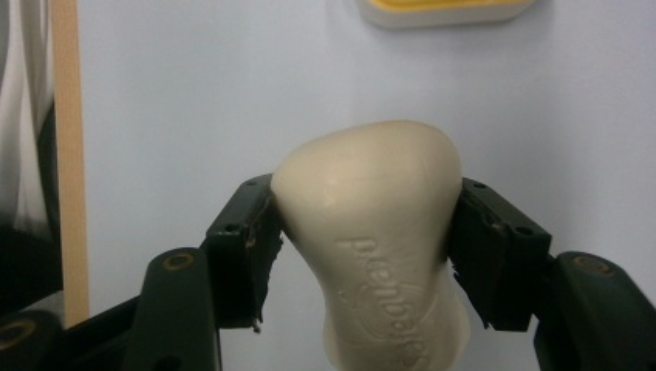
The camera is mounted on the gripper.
Question: How far does the camera sit from the cream soap bar? Write 'n/a' for anything that's not in the picture.
Answer: 2.8in

Question: Which one is more distant from the lens: pixel (491, 350) or pixel (483, 190)?
Answer: pixel (491, 350)

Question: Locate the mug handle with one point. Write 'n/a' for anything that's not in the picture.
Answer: n/a

